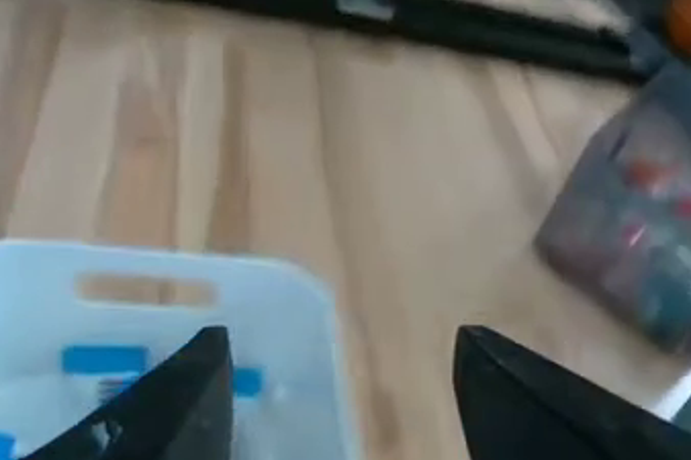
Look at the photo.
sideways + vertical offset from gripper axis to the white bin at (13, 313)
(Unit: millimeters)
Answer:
Shift 120 mm to the left and 57 mm down.
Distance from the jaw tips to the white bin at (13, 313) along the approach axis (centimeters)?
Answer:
13.2 cm.
